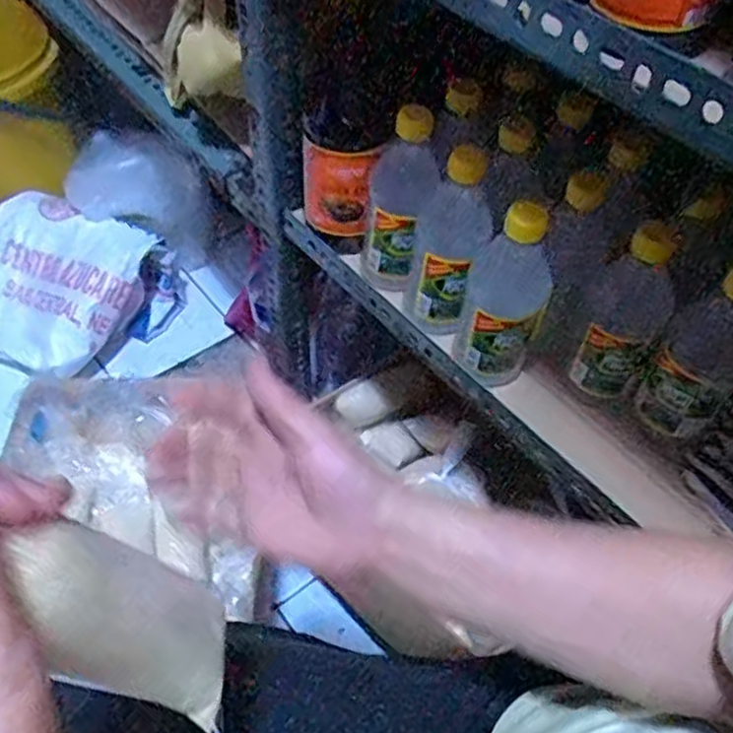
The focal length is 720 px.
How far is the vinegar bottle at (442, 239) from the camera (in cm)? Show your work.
Edge pixels: (482, 148), (416, 325)
Real size ≈ 15.8 cm
Size in the image = √((482 - 416)² + (325 - 148)²) = 189 px
Depth = focal length · real size / size in the image = 720 · 15.8 / 189 = 60.2 cm
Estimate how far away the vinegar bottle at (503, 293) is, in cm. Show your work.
Edge pixels: (531, 200), (484, 385)
Real size ≈ 15.2 cm
Size in the image = √((531 - 484)² + (385 - 200)²) = 191 px
Depth = focal length · real size / size in the image = 720 · 15.2 / 191 = 57.3 cm
